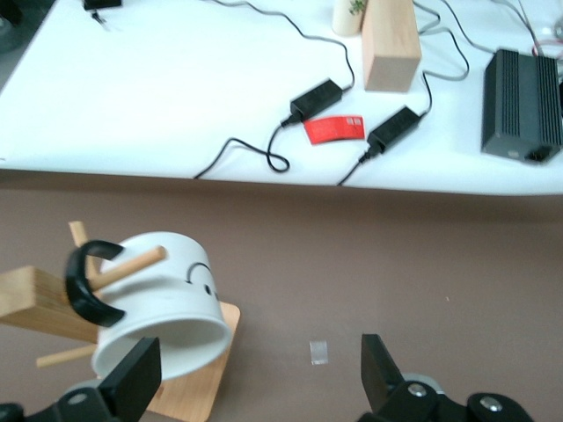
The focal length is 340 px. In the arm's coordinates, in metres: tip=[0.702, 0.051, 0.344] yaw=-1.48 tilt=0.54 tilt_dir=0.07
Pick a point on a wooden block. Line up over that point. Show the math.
Wooden block: pixel (32, 305)
Going straight down, the gripper lands at: (277, 367)
Error right in the picture ≈ -0.129 m
Error up in the picture ≈ 0.023 m
Picture right, in the arm's axes = (cos(yaw), sin(yaw)) = (cos(-1.48), sin(-1.48)) = (0.091, -0.996)
Picture up, in the arm's axes = (-sin(yaw), cos(yaw)) = (0.996, 0.091)
Move = error right × picture right + error up × picture up = -0.129 × (0.091, -0.996) + 0.023 × (0.996, 0.091) = (0.011, 0.131) m
New position = tip + move = (0.702, 0.051) + (0.011, 0.131) = (0.713, 0.182) m
Distance to move = √(0.011² + 0.131²) = 0.131 m
Already lined up (within 0.02 m)? 0.131 ≥ 0.02, so no
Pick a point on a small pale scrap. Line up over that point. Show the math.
Small pale scrap: pixel (319, 349)
Going straight down, the gripper lands at: (277, 367)
Error right in the picture ≈ 0.060 m
Error up in the picture ≈ 0.023 m
Picture right, in the arm's axes = (cos(yaw), sin(yaw)) = (cos(-1.48), sin(-1.48)) = (0.091, -0.996)
Picture up, in the arm's axes = (-sin(yaw), cos(yaw)) = (0.996, 0.091)
Move = error right × picture right + error up × picture up = 0.060 × (0.091, -0.996) + 0.023 × (0.996, 0.091) = (0.028, -0.058) m
New position = tip + move = (0.702, 0.051) + (0.028, -0.058) = (0.730, -0.007) m
Distance to move = √(0.028² + (-0.058)²) = 0.064 m
Already lined up (within 0.02 m)? 0.064 ≥ 0.02, so no
